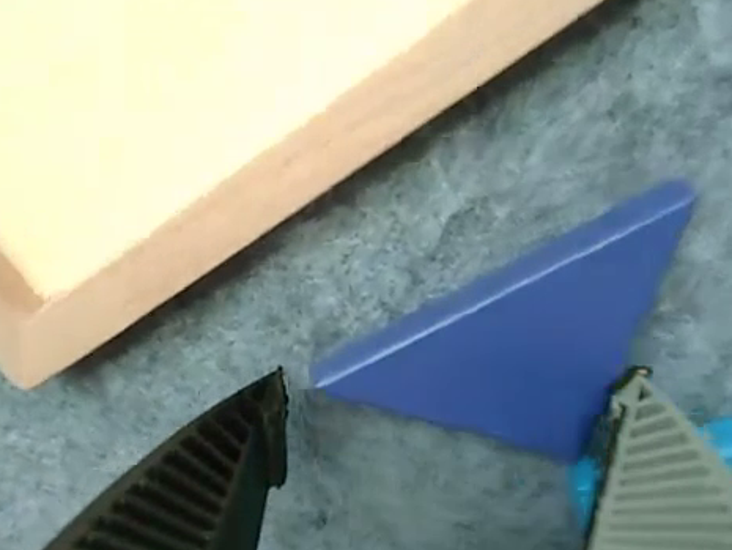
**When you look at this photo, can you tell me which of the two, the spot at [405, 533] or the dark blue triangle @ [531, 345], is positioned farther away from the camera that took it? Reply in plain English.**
In terms of distance to the camera, between the spot at [405, 533] and the dark blue triangle @ [531, 345] the larger belongs to the spot at [405, 533].

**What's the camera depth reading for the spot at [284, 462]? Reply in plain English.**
The spot at [284, 462] sits 11.9cm from the camera.

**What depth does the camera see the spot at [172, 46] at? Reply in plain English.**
From where the picture was taken, the spot at [172, 46] is about 10.3cm away.

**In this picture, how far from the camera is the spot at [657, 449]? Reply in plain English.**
From where the picture was taken, the spot at [657, 449] is about 9.9cm away.

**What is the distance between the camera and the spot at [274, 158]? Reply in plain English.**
The spot at [274, 158] appears at a camera distance of 10.3cm.

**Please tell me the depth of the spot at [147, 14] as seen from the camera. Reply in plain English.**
As far as I can tell, the spot at [147, 14] is 10.2cm from the camera.

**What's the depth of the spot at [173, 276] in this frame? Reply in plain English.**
The camera sees the spot at [173, 276] at a depth of 10.9cm.

